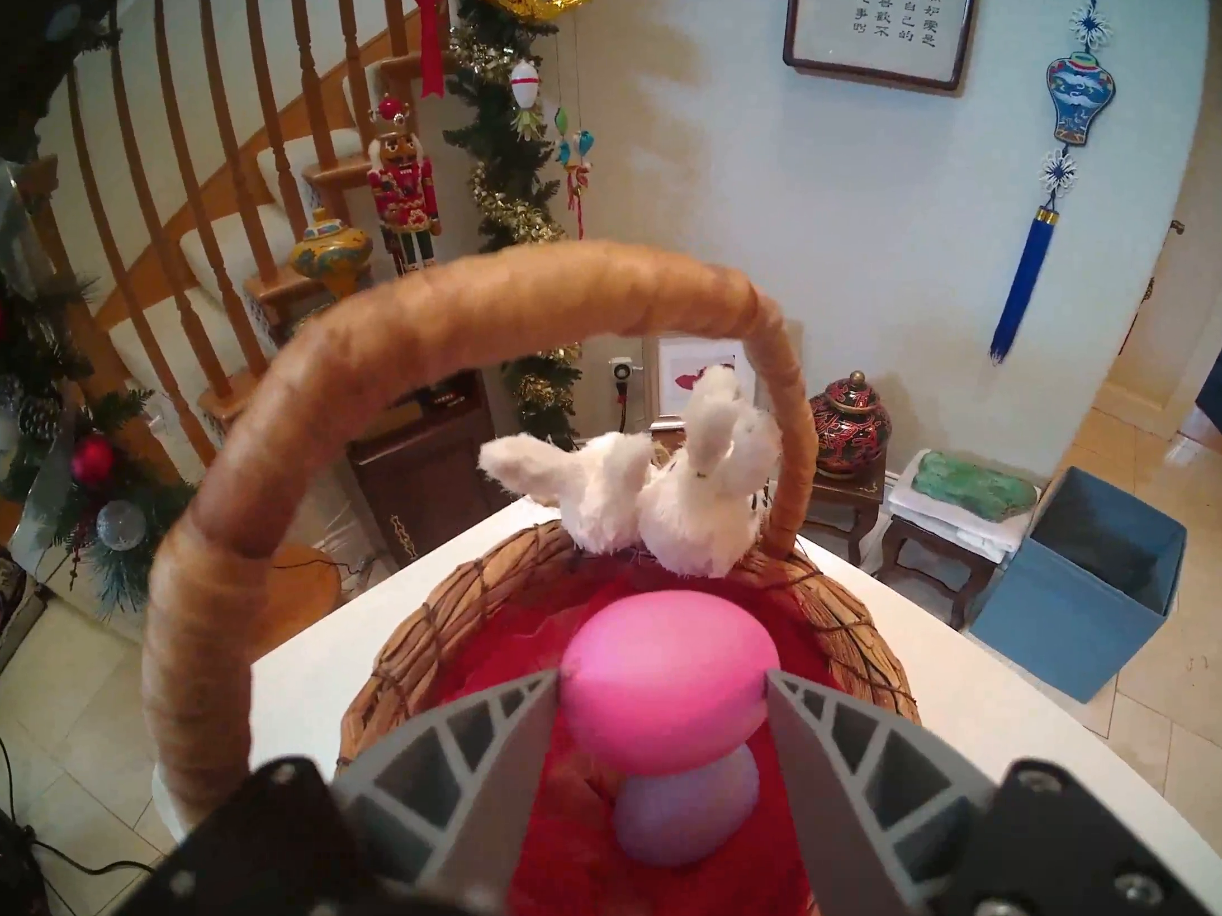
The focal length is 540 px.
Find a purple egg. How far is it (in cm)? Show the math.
Position in the image: (673, 821)
Endpoints: (615, 832), (758, 792)
Size in pixels = √((758 − 615)² + (832 − 792)²) = 148 px
True size ≈ 4.9 cm
Depth = focal length × true size ÷ size in pixels = 540 × 4.9 ÷ 148 = 17.9 cm
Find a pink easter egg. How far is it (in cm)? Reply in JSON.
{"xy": [663, 670], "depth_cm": 10.8}
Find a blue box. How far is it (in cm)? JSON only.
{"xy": [1085, 590], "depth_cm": 101.3}
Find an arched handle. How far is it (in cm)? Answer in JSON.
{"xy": [474, 313], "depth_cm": 6.8}
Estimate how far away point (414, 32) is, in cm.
87.3
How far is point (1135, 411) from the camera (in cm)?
201.5
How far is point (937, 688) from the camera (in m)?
0.344
